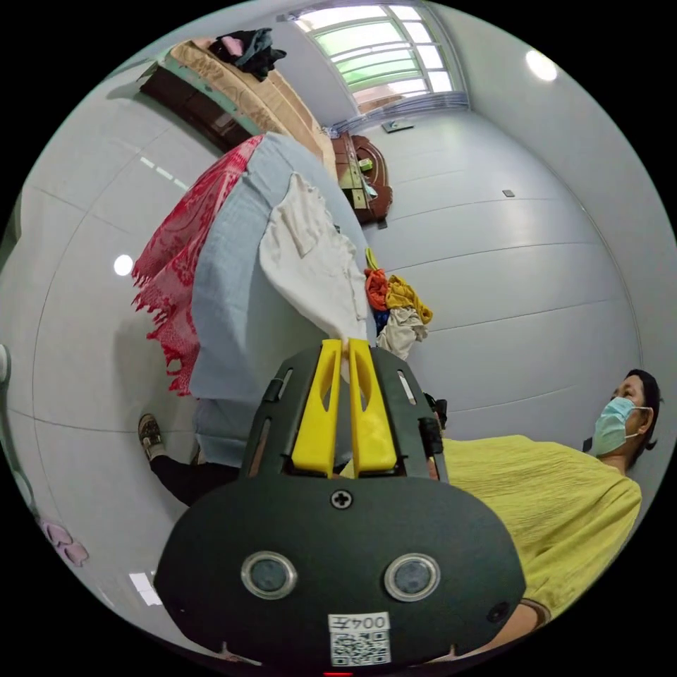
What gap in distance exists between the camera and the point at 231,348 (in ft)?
1.226

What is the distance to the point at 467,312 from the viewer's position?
173.9 centimetres

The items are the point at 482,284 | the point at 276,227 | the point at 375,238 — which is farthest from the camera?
the point at 375,238

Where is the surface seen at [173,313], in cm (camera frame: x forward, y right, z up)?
(44.2, -48.2, 9.3)

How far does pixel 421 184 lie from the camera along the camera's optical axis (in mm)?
2144

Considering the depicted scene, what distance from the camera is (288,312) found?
20.95 inches

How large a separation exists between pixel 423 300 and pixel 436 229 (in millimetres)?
947

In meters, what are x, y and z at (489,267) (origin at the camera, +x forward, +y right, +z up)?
(1.667, 1.555, 0.829)

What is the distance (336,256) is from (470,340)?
152.8cm

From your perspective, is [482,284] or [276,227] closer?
[276,227]

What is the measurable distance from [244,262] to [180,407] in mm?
1214

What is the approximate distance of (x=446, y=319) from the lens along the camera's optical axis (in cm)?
182.1

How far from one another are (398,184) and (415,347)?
7.992ft

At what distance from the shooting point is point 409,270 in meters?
2.063

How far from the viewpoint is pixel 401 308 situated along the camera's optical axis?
4.894 feet

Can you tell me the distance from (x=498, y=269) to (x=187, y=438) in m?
3.104

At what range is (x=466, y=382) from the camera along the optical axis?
1.663 metres

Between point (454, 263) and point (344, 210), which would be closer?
point (344, 210)

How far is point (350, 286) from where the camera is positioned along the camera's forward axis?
1075 mm

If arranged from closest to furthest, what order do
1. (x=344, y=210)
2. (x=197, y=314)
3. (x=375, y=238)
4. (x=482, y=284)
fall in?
(x=197, y=314), (x=344, y=210), (x=482, y=284), (x=375, y=238)

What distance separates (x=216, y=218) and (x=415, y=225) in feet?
8.060

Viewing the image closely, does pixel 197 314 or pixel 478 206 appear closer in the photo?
pixel 197 314

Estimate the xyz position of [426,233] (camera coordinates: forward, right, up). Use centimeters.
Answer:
(202.9, 100.5, 134.7)
